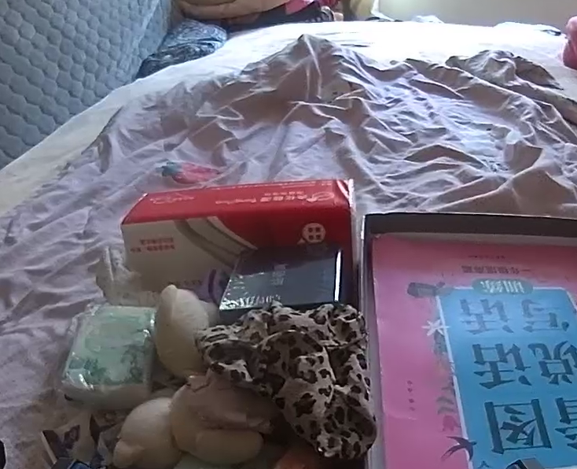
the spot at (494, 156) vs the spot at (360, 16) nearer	the spot at (494, 156)
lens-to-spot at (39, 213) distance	22.4 inches
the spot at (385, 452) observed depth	9.7 inches
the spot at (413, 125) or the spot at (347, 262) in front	the spot at (347, 262)
